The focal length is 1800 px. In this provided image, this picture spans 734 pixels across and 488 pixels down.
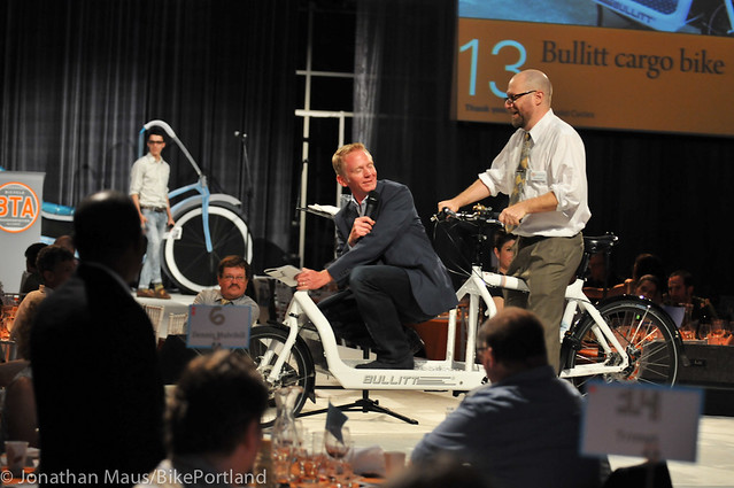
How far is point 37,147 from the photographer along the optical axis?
1956cm

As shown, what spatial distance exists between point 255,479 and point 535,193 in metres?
4.25

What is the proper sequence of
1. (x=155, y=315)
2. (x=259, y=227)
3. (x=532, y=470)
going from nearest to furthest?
(x=532, y=470) < (x=155, y=315) < (x=259, y=227)

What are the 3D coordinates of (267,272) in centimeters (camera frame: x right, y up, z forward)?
(-46, -13, 829)

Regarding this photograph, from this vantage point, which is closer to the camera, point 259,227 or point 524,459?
point 524,459

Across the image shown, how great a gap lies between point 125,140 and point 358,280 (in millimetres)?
11951

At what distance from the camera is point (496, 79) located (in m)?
16.6

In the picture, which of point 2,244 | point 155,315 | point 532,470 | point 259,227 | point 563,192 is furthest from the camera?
point 259,227

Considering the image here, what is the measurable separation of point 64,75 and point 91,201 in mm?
16314

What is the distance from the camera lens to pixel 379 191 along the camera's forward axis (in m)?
8.36

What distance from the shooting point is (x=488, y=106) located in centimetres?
1668

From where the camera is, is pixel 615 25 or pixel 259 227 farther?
pixel 259 227

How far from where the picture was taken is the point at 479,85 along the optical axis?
16692 millimetres

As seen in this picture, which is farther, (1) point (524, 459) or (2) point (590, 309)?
(2) point (590, 309)

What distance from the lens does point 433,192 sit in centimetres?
1737

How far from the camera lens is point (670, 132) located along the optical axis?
16.9 meters

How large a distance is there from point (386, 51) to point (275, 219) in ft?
11.1

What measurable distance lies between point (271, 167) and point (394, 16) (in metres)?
3.38

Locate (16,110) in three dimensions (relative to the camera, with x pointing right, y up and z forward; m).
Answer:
(-3.80, 1.44, 19.51)

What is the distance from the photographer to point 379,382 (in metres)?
8.25

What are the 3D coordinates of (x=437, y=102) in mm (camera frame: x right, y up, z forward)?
(665, 1340, 17081)

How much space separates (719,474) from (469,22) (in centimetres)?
968

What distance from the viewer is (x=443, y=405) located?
402 inches
